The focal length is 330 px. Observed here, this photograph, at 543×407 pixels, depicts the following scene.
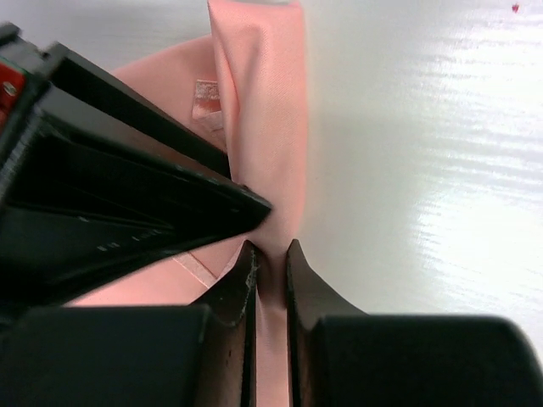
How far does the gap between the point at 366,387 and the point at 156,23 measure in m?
0.171

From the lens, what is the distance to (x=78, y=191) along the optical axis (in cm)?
9.3

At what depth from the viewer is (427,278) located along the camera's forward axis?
0.471 feet

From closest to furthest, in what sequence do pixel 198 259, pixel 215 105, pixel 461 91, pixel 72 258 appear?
1. pixel 72 258
2. pixel 461 91
3. pixel 215 105
4. pixel 198 259

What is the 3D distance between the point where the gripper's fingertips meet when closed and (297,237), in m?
0.015

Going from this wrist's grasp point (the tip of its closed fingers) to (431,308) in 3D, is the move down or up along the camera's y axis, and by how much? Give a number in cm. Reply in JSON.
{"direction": "down", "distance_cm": 2.7}

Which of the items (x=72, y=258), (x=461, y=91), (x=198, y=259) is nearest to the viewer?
(x=72, y=258)

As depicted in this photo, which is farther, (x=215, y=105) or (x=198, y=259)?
(x=198, y=259)

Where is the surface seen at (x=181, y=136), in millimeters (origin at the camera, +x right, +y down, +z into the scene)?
(-41, -30, 143)

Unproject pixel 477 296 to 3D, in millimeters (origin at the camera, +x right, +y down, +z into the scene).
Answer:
(85, 39, 139)

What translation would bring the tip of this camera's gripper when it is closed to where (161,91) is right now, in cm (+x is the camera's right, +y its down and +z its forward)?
(-5.4, -7.3, 1.0)

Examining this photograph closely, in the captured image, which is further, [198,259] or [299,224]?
[198,259]

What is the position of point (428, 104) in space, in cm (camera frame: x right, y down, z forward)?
(5.8, -3.9, 12.7)

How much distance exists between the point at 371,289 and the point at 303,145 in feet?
0.239

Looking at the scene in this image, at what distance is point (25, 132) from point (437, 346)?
9.7 centimetres

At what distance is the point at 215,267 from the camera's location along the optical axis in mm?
173

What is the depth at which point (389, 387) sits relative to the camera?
0.098 ft

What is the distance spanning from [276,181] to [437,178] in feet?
0.214

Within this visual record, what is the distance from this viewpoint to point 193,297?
185 mm

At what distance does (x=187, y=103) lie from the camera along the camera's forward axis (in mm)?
156

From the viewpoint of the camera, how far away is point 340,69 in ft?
0.439

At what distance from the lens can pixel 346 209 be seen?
147 mm

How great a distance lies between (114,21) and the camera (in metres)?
0.160

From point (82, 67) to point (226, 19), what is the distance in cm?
5.7

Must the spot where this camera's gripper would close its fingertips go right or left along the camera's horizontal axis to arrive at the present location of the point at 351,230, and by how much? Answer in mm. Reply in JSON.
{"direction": "right", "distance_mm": 35}

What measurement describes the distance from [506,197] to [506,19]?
0.063 m

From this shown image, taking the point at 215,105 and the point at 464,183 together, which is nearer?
the point at 464,183
